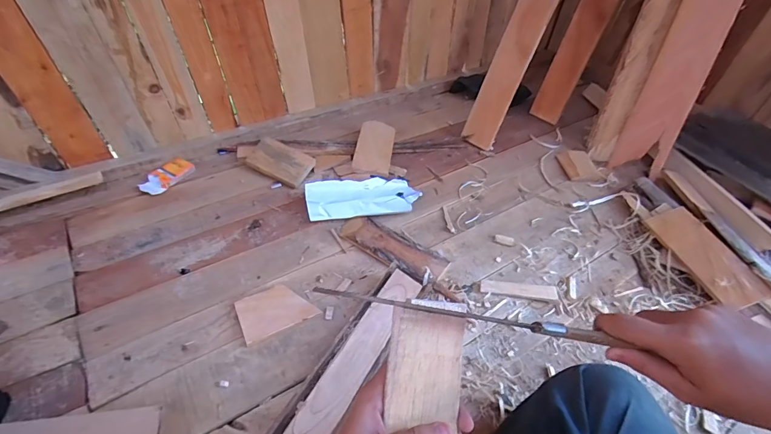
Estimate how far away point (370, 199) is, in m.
0.904
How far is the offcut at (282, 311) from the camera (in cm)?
72.0
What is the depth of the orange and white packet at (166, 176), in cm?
94.3
